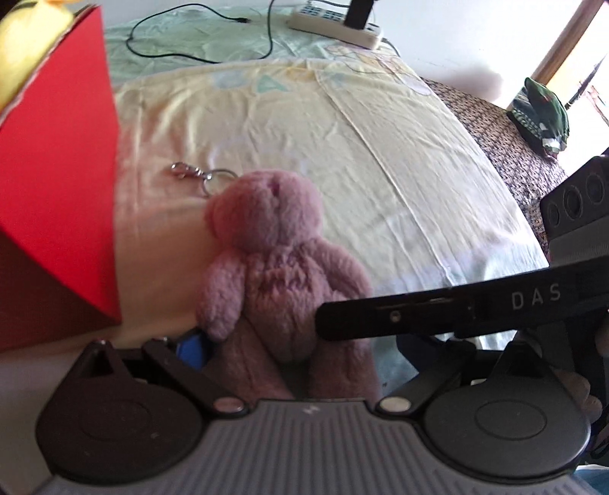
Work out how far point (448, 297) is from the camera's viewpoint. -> 8.9cm.
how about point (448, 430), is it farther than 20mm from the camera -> Yes.
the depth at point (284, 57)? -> 31.2cm.
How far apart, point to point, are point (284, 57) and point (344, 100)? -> 11.9cm.
